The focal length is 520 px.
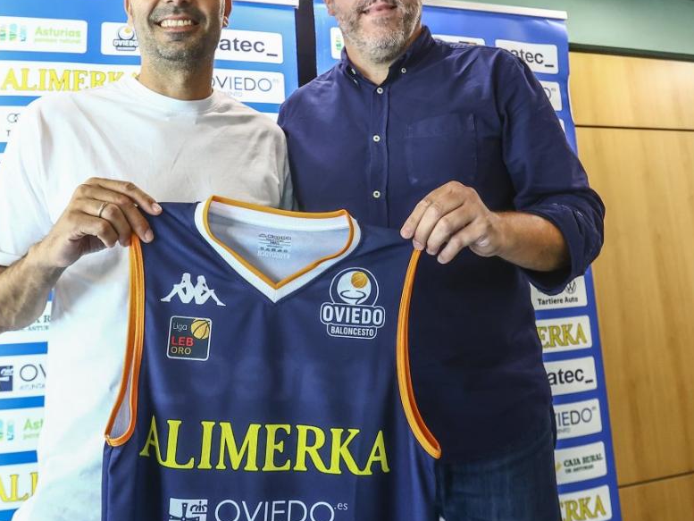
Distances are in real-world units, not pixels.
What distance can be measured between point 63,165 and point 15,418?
3.64ft

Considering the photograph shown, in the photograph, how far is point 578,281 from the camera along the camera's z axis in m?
2.42

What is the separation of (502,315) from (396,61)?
655 mm

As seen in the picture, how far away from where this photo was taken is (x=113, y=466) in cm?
81

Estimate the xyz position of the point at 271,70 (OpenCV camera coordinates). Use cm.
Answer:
(-31, -79, 209)

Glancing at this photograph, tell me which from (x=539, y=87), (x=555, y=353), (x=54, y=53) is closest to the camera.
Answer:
(x=539, y=87)

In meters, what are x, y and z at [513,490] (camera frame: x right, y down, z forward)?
(0.34, 0.47, 1.13)

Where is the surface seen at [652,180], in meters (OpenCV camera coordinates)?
(1.72, -0.46, 3.03)

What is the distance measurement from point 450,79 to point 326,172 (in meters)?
0.38

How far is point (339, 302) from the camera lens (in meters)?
0.92

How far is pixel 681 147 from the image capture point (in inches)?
124

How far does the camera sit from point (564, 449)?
92.3 inches

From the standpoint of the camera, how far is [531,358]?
4.01 ft

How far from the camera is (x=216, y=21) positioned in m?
1.23

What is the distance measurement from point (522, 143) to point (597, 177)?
1.97 m

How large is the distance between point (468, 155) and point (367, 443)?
0.67 metres

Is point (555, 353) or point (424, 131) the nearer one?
point (424, 131)

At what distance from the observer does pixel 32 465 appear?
68.5 inches

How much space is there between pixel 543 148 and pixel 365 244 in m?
0.52

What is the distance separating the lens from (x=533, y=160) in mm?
1186

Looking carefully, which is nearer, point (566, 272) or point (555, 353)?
point (566, 272)

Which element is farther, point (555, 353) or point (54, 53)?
point (555, 353)

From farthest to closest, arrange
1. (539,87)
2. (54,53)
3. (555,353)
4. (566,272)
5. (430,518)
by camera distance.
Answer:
1. (555,353)
2. (54,53)
3. (539,87)
4. (566,272)
5. (430,518)
